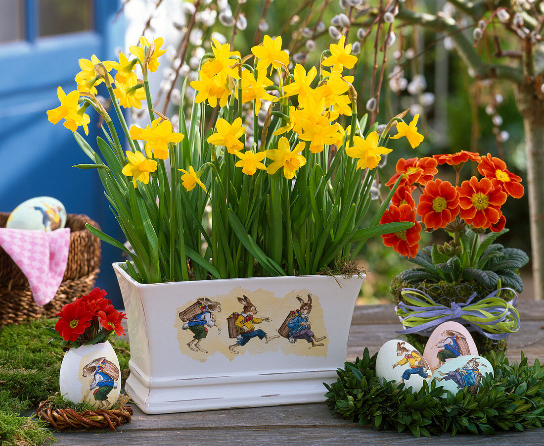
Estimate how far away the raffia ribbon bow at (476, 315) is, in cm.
149.6
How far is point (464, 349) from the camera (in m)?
1.452
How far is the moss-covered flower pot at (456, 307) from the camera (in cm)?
151.7
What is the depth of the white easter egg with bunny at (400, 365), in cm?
142.7
